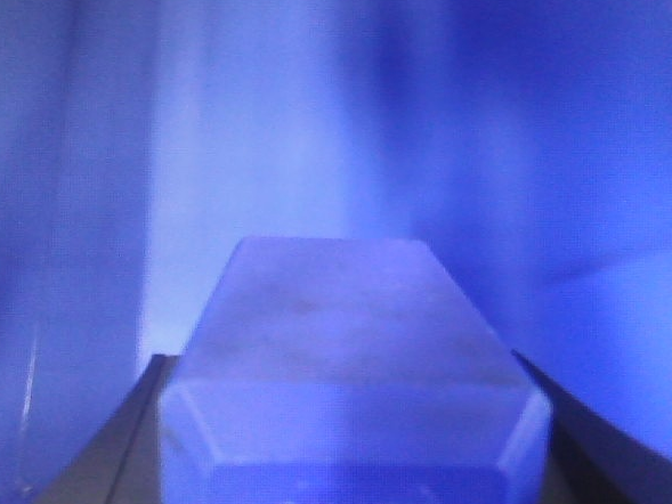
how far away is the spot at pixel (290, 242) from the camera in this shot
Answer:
around 11.7 centimetres
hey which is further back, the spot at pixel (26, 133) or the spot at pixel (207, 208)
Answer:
the spot at pixel (207, 208)
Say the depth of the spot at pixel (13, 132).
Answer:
around 28.2 centimetres
